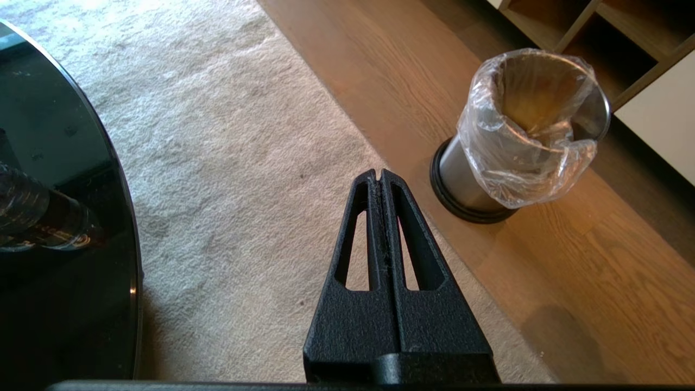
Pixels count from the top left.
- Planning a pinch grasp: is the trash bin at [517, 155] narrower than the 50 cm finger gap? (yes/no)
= Yes
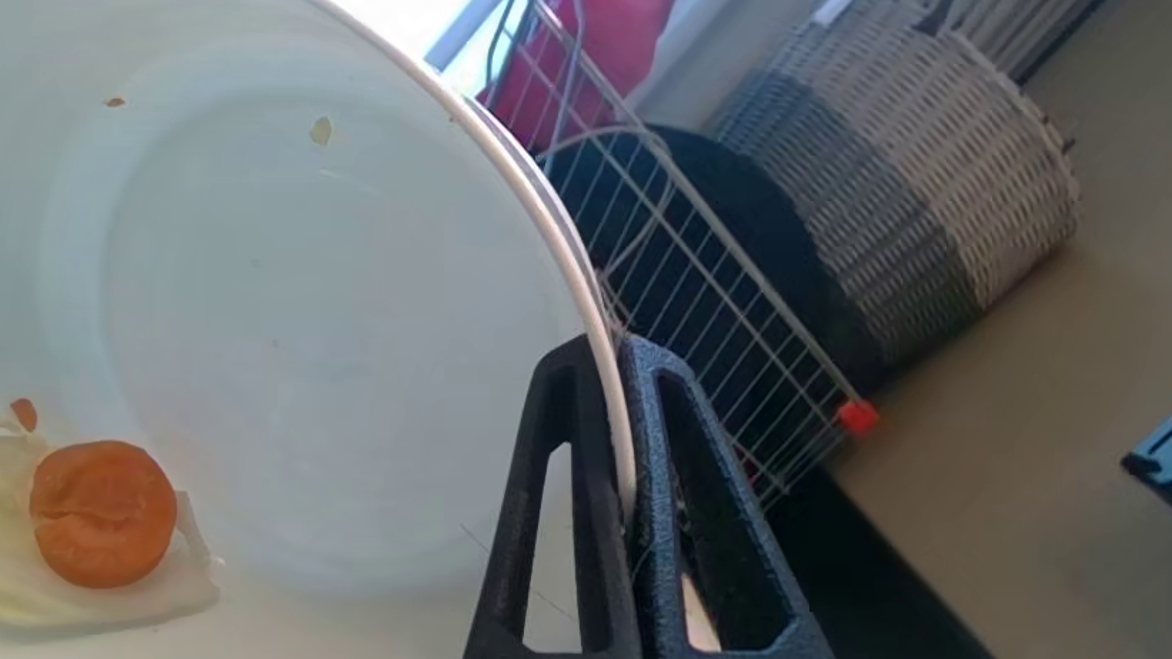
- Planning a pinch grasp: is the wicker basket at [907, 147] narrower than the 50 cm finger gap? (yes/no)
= Yes
